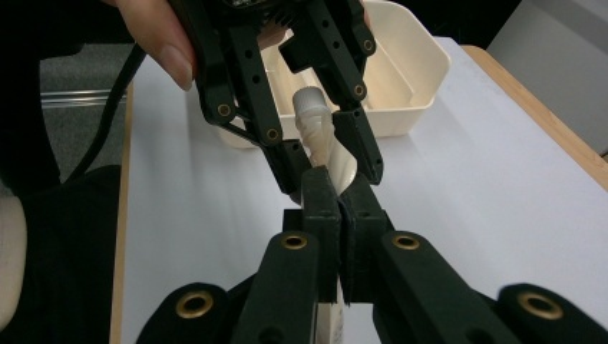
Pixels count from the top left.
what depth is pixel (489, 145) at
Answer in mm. 370 mm
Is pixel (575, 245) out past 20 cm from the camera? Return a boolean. True
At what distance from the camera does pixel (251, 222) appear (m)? 0.258 m
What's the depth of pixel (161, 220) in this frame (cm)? 24.6 cm
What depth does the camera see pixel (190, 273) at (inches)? 8.8 in
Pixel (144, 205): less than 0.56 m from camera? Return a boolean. True
